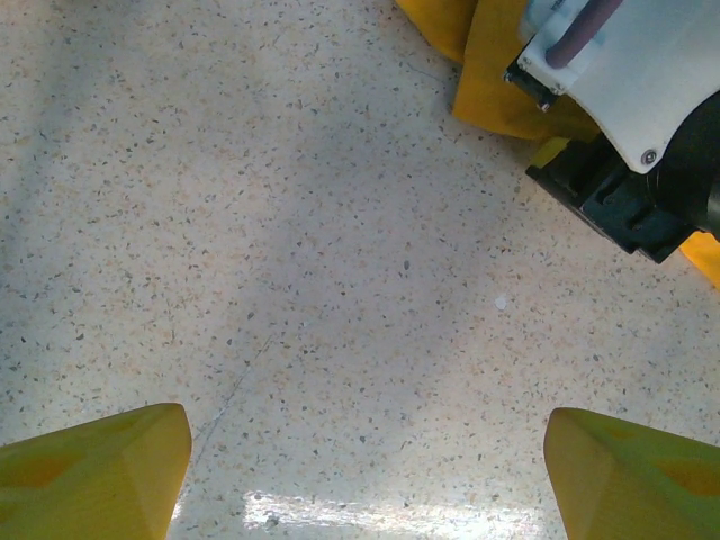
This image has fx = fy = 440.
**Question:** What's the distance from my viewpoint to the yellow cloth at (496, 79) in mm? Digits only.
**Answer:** 250

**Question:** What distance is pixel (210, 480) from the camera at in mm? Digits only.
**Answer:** 243

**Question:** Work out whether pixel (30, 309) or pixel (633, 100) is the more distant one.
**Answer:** pixel (30, 309)

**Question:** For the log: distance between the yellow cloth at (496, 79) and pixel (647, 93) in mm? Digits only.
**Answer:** 109

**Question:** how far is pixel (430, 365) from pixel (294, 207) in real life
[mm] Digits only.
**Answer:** 123

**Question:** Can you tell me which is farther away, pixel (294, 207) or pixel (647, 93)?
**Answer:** pixel (294, 207)

